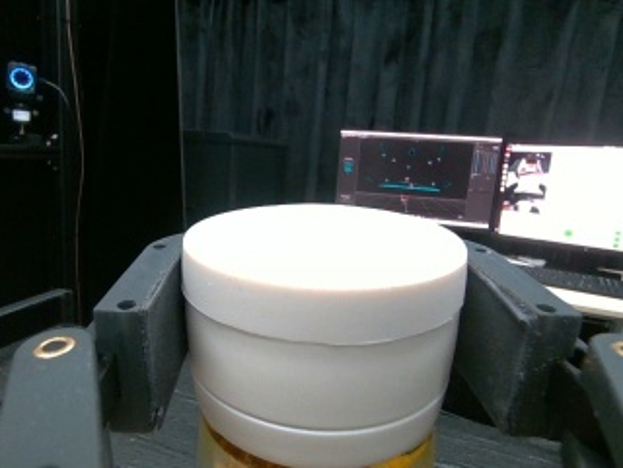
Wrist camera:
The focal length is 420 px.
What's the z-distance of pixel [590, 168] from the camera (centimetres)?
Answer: It's 164.7 cm away.
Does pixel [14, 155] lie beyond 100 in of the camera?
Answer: no
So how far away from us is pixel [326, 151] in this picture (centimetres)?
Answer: Somewhere near 225.5 cm.
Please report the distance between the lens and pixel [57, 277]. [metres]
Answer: I'd say 1.322 m.
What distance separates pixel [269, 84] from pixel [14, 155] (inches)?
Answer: I get 56.4 in.
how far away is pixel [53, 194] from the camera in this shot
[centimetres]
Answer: Depth: 128.5 cm.
